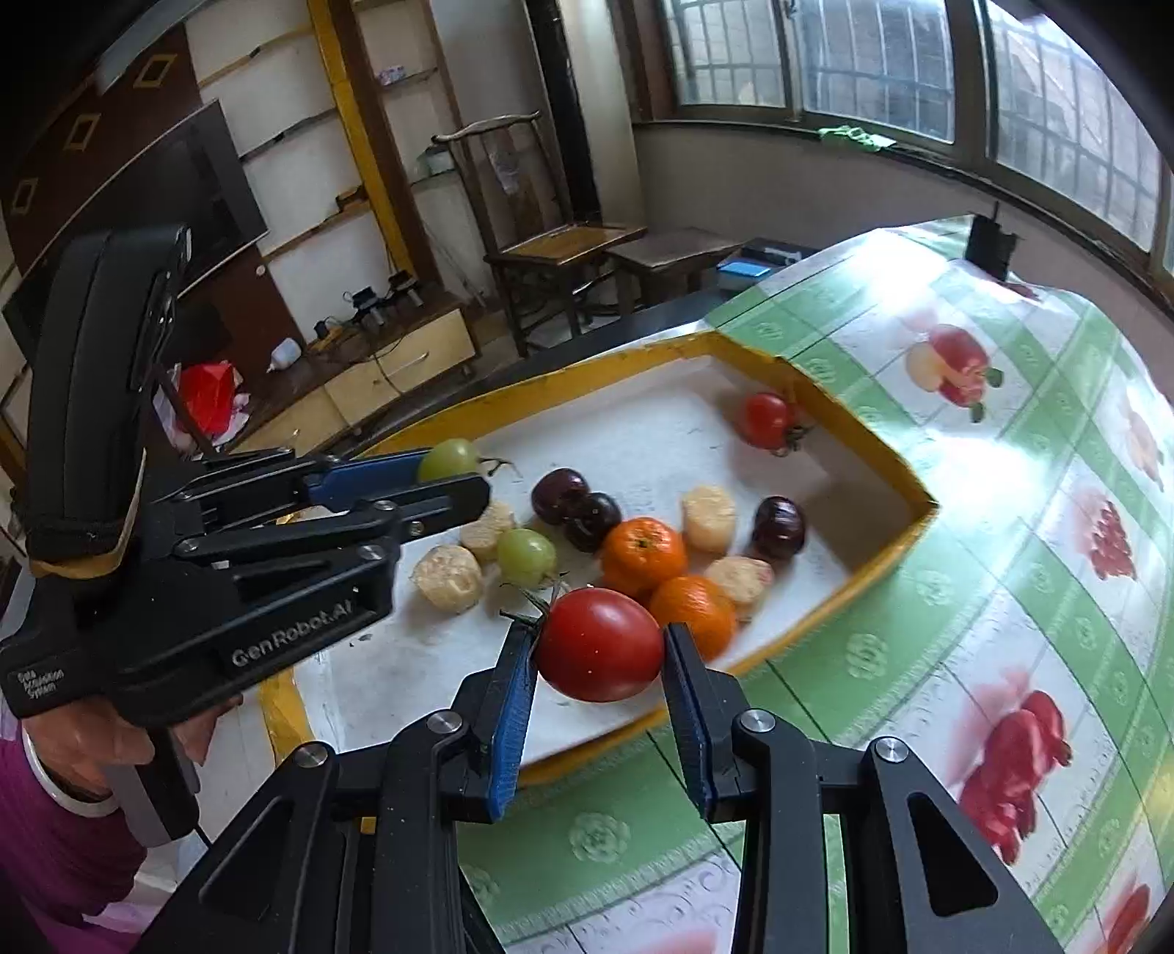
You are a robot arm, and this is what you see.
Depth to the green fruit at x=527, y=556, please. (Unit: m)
0.198
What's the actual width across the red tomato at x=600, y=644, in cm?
3.0
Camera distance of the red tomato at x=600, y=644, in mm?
102
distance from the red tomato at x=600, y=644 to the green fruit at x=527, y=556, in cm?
10.1
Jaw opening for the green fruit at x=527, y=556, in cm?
2.8
